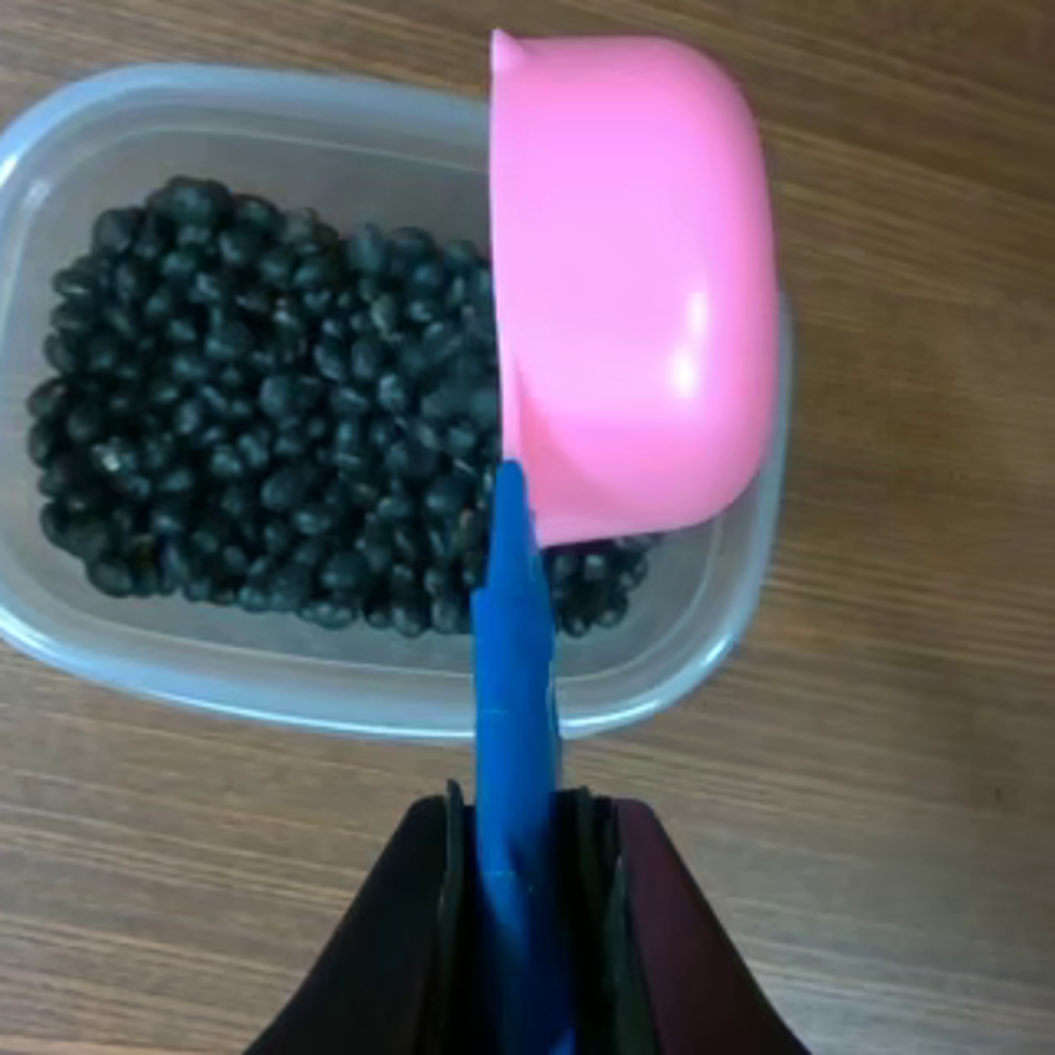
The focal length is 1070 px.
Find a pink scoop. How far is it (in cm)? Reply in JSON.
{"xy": [632, 234], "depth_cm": 12.7}
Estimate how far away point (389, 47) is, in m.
0.276
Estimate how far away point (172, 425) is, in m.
0.228
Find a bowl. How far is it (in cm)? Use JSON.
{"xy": [356, 149], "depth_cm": 20.8}
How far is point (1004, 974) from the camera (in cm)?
29.4
